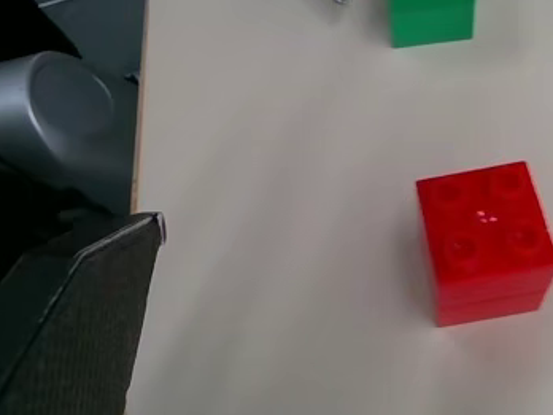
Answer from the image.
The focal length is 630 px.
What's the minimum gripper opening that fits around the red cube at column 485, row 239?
0.03 m
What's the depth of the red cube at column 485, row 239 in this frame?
0.16 m
